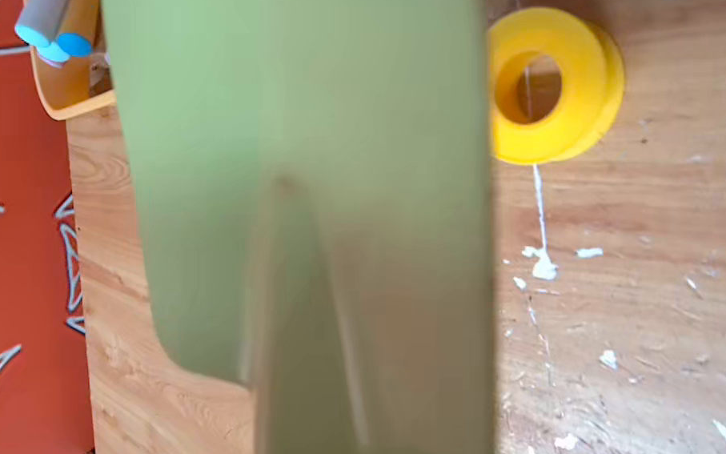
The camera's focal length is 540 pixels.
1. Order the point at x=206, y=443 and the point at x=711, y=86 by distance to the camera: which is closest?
point at x=711, y=86
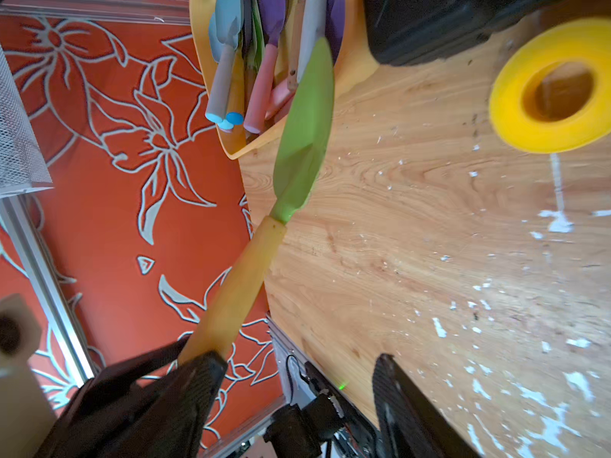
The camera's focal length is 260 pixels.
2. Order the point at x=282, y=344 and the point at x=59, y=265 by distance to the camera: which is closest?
point at x=59, y=265
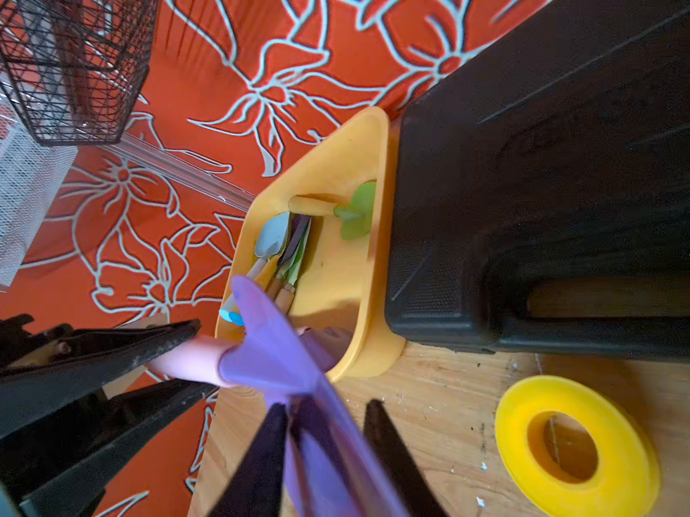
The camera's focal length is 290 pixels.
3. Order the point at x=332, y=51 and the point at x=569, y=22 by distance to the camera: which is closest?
point at x=569, y=22
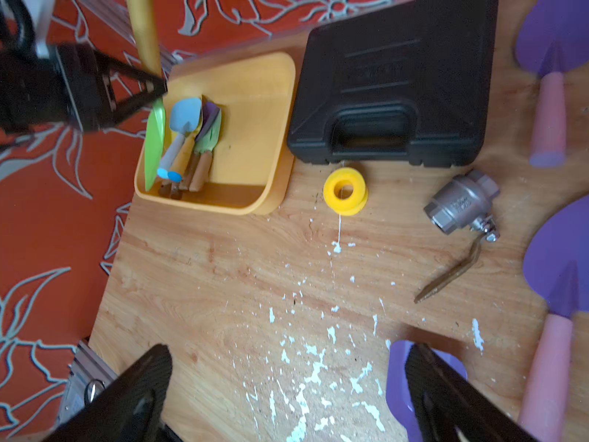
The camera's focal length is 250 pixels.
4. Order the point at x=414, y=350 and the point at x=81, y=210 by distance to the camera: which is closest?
point at x=414, y=350
